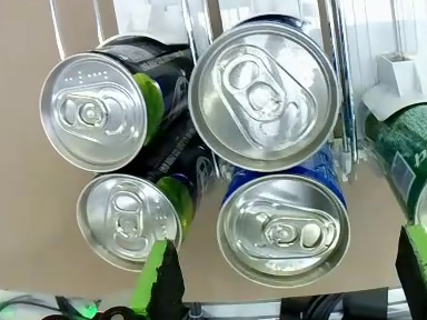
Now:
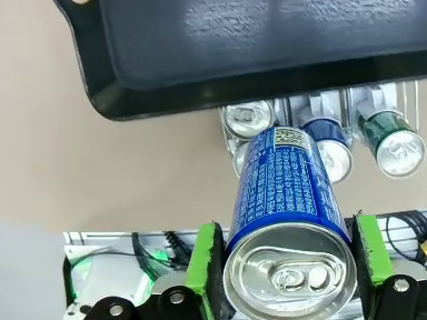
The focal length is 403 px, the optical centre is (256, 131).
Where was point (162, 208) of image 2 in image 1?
[54, 264]
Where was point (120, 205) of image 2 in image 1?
[2, 253]
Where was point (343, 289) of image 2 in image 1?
moved
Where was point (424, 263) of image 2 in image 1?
out of view
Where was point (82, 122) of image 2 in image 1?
out of view
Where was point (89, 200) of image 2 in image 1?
out of view
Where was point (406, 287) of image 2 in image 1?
on the gripper
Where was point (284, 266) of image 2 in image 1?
moved
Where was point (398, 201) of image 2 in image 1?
out of view
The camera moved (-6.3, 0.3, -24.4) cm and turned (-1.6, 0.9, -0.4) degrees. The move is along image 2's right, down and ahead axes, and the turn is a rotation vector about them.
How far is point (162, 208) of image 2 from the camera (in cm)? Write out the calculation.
Same point in image 1: (54, 264)
Lens distortion: too large to triangulate
Depth ~ 59.1 cm
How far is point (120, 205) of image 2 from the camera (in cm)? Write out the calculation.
Same point in image 1: (2, 253)
Lens distortion: too large to triangulate
Depth ~ 59.5 cm
